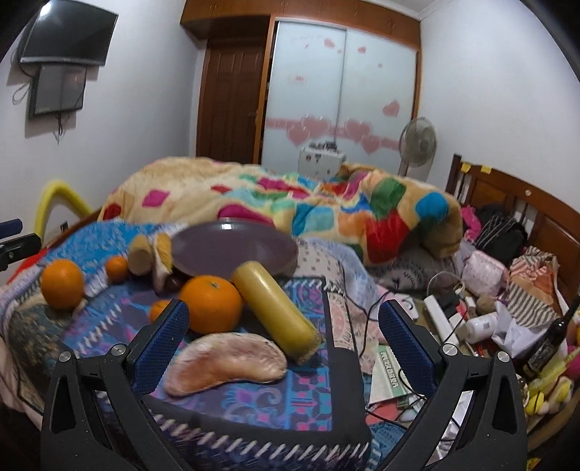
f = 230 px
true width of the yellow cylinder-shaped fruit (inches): 1.4
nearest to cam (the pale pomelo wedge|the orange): pale pomelo wedge
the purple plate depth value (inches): 13.4
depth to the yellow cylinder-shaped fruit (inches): 7.4
